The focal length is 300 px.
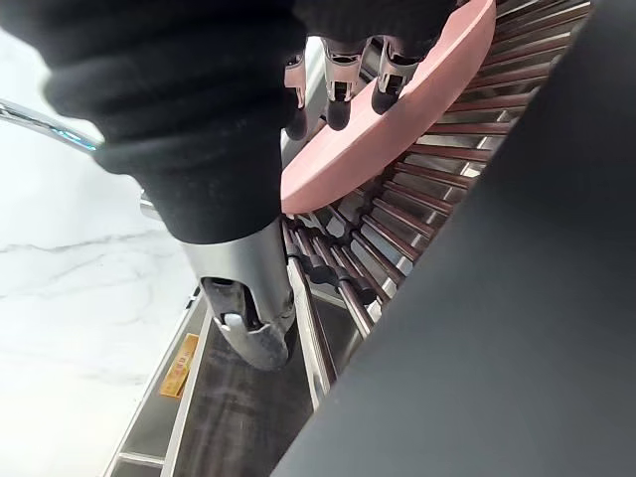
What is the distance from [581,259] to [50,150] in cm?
57.5

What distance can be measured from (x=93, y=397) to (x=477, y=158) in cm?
61.2

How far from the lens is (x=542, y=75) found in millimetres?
121

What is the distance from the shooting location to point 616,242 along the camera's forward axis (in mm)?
54

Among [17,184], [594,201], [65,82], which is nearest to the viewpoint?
[65,82]

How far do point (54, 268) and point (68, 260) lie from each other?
23mm

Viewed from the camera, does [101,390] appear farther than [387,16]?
Yes

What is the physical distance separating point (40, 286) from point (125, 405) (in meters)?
0.227

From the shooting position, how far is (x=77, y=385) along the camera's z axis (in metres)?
0.478

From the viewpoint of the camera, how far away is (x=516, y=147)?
5.8 centimetres

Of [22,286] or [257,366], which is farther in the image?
[22,286]

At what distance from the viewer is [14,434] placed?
467 mm

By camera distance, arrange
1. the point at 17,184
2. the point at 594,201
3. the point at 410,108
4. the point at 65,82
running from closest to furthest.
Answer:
the point at 65,82, the point at 594,201, the point at 410,108, the point at 17,184

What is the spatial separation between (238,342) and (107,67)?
5.8cm

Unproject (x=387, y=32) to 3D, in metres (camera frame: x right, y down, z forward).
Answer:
(0.014, -0.041, 0.056)

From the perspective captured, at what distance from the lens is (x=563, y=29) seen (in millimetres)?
125

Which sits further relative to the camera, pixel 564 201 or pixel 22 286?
pixel 22 286

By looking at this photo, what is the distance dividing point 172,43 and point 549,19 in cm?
17.7

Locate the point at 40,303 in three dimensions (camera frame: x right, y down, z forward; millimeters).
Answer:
(-405, 78, 453)

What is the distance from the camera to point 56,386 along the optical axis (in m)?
0.474

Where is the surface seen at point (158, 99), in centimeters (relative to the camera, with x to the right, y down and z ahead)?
(-1.9, -1.9, 3.7)

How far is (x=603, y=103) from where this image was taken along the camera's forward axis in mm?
71

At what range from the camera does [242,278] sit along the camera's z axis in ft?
0.202
